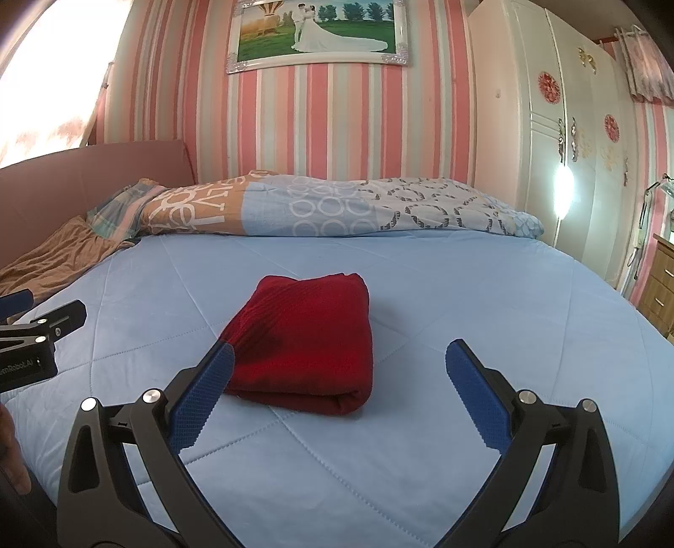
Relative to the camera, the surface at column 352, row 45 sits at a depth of 131.2 centimetres.
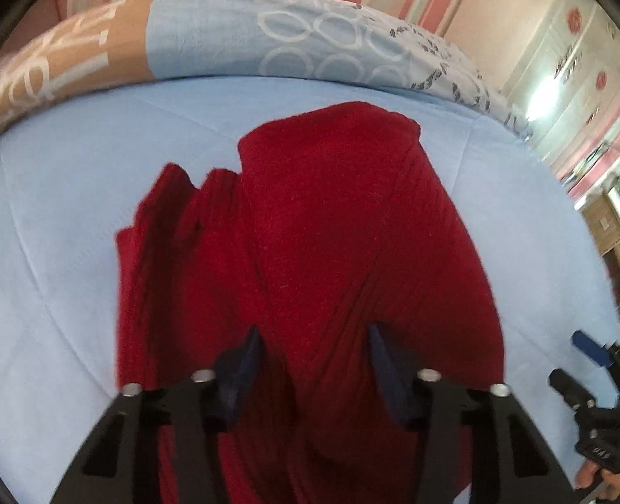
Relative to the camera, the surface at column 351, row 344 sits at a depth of 9.8 centimetres.
